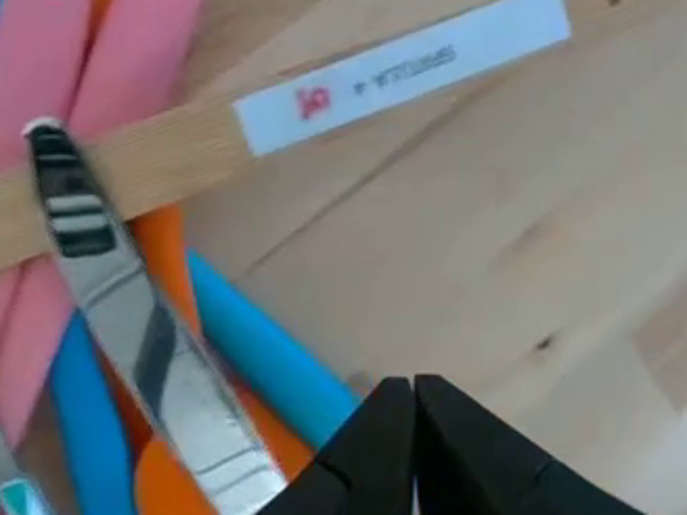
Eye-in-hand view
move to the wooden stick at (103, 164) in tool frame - left: 6 cm / up: 3 cm / forward: 4 cm
